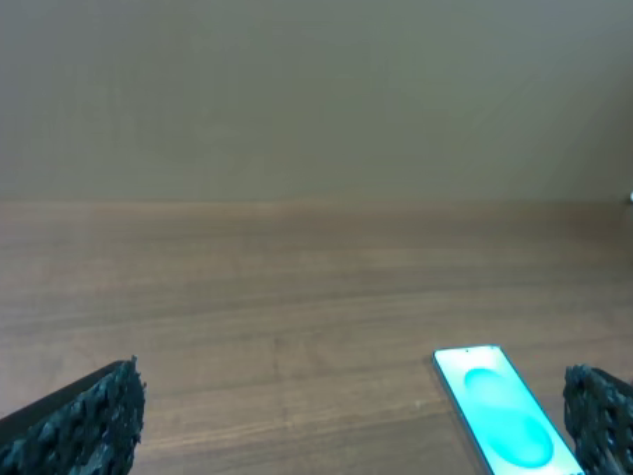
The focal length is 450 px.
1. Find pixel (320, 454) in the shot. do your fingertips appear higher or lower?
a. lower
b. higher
b.
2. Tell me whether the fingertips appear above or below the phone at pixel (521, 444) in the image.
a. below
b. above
b.
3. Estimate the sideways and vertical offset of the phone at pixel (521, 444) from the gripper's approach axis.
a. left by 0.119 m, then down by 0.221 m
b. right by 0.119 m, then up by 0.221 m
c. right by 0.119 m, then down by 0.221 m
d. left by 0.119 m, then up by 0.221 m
c.
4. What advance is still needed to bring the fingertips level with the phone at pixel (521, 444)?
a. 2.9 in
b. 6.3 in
b.
